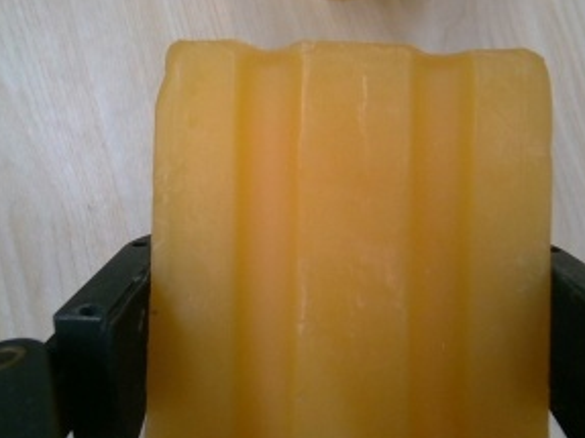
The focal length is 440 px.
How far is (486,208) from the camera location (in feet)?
0.24

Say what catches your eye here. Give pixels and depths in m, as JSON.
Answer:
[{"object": "block", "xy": [351, 255], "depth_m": 0.071}]

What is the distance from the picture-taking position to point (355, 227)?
0.235ft

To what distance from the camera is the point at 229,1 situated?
0.17m

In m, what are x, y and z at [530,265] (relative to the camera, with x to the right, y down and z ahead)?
(0.040, 0.008, 0.074)

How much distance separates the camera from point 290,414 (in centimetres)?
7.1

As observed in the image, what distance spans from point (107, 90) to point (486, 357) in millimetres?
154

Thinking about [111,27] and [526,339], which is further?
[111,27]

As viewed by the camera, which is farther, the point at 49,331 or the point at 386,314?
the point at 49,331

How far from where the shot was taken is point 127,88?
16.5 centimetres

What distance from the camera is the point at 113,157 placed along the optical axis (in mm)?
163

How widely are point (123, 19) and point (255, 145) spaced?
0.13 m

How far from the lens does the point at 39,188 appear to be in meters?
0.16

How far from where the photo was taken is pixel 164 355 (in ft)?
0.24

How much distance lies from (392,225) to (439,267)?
11 millimetres

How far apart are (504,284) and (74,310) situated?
2.67 inches

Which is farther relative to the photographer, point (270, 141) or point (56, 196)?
point (56, 196)

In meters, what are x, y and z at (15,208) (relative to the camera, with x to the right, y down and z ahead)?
(-0.100, -0.004, 0.159)
